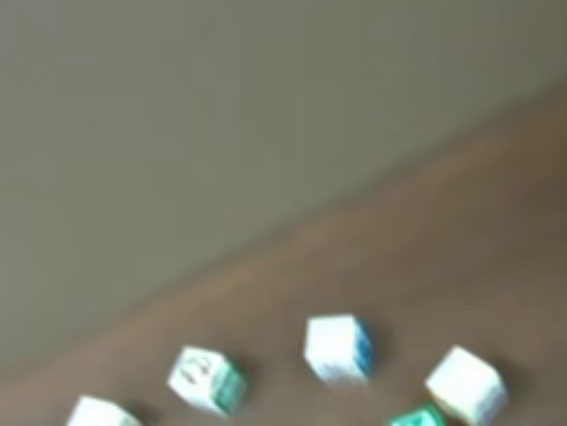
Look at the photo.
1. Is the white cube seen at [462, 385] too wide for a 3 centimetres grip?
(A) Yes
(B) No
A
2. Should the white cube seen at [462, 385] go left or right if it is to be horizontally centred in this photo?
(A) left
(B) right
A
